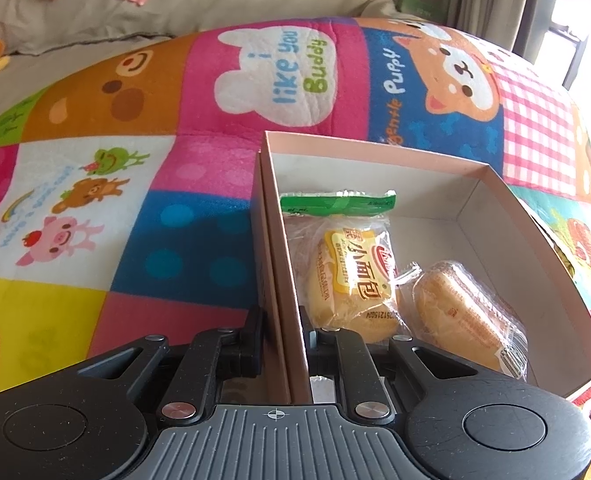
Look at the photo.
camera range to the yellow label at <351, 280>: 17 centimetres
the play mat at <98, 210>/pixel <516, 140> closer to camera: the play mat at <98, 210>
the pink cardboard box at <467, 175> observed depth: 25 centimetres
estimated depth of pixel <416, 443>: 5 centimetres
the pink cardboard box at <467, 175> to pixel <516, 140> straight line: 21 centimetres
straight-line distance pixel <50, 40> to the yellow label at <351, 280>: 123 centimetres
